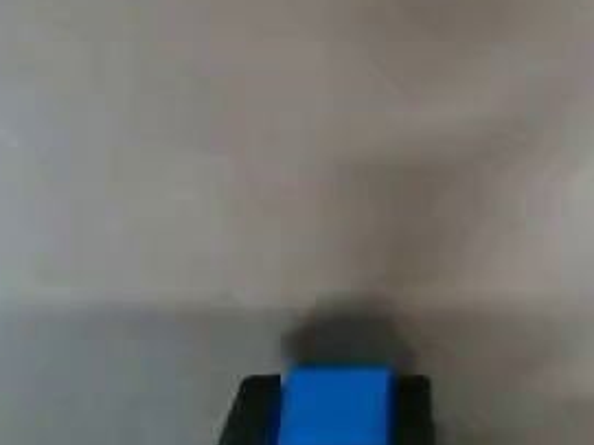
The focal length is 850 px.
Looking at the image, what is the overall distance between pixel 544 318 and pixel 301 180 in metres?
0.05

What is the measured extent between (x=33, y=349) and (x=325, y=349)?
55mm

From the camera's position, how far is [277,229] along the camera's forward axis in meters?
0.15

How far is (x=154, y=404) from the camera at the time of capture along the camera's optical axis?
0.564ft

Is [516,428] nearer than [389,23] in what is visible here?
No

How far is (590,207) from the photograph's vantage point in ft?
0.46

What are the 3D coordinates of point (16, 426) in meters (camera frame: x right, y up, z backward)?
(-0.054, -0.039, -0.179)

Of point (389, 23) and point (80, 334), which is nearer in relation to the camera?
point (389, 23)

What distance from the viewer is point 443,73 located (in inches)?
5.22

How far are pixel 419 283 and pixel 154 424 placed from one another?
0.06 meters

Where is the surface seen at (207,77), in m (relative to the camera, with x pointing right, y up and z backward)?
(-0.014, 0.024, -0.139)

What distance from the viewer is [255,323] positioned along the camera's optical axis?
0.16m

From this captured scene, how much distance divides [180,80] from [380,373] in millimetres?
60

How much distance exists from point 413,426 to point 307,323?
0.110 feet

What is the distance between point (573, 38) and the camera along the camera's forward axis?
0.13 meters

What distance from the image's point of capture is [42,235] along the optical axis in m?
0.16

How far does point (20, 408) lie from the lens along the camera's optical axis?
0.581 ft

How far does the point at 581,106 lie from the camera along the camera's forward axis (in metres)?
0.13

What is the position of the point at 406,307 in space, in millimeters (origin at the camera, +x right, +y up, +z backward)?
(20, -15, -154)

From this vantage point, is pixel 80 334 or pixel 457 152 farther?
pixel 80 334
